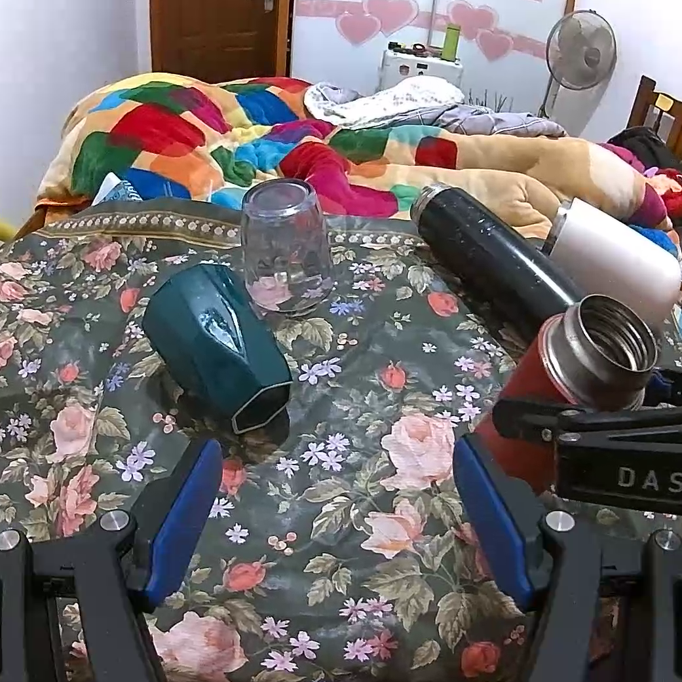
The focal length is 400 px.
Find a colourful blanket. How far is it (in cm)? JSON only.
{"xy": [272, 138], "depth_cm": 75.2}
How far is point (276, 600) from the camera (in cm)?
16.7
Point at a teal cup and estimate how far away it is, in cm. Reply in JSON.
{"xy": [220, 348], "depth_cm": 20.5}
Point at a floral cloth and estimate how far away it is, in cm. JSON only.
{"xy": [338, 505], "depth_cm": 20.7}
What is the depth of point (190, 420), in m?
0.237
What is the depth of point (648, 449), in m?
0.079
